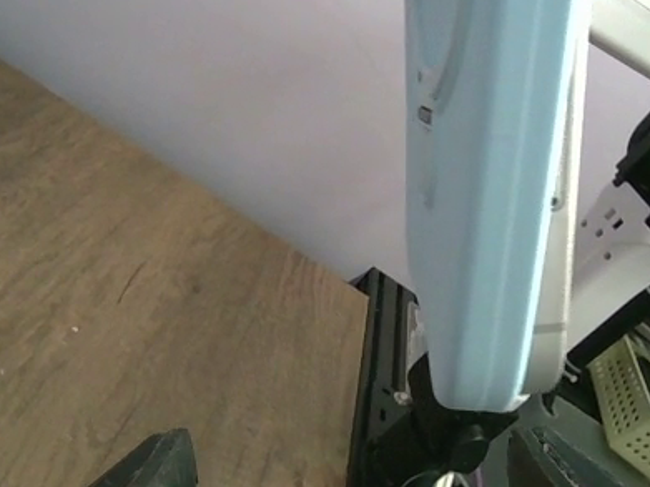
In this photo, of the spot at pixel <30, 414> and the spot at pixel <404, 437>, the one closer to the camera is the spot at pixel <30, 414>.
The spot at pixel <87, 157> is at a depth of 68.8cm.
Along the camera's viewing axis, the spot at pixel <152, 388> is 52.9cm out.
